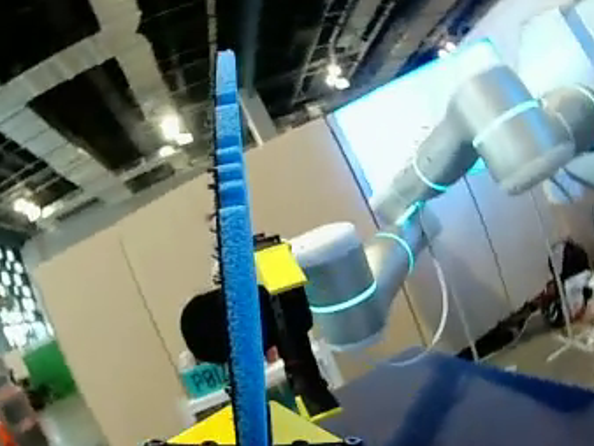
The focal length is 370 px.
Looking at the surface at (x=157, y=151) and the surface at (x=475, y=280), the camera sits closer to the surface at (x=475, y=280).
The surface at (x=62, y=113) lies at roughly 5.08 metres from the camera.
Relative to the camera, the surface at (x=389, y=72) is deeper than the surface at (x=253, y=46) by 1.49 metres.
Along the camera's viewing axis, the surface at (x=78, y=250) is 2.29 metres out.
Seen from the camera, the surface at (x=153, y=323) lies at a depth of 2.27 metres.
